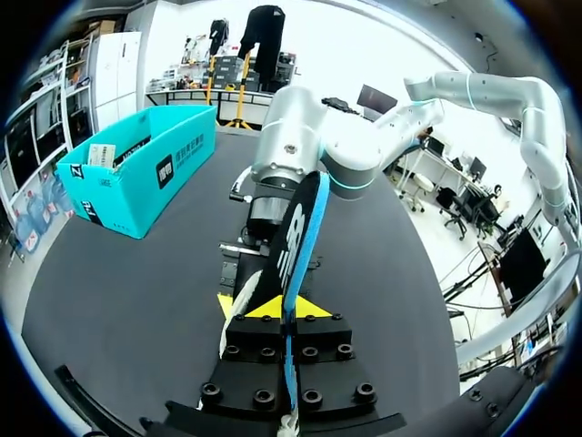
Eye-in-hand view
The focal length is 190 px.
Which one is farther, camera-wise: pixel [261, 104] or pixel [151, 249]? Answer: pixel [261, 104]
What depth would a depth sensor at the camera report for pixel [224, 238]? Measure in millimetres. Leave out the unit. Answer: 340
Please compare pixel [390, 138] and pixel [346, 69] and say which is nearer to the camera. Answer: pixel [390, 138]
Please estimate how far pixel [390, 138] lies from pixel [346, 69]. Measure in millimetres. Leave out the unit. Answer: 2714
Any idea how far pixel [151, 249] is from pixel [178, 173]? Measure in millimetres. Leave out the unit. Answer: 194
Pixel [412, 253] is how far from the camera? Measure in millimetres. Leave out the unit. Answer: 426
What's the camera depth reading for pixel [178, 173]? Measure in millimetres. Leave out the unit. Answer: 383
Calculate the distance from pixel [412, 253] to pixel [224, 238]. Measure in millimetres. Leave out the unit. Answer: 453
